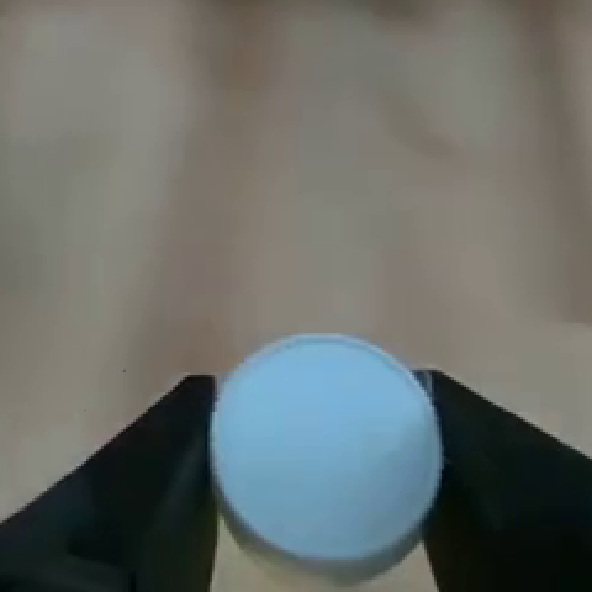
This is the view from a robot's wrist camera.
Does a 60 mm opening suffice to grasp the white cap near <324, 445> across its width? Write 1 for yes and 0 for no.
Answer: 1
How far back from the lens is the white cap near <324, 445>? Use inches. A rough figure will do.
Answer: around 4 in
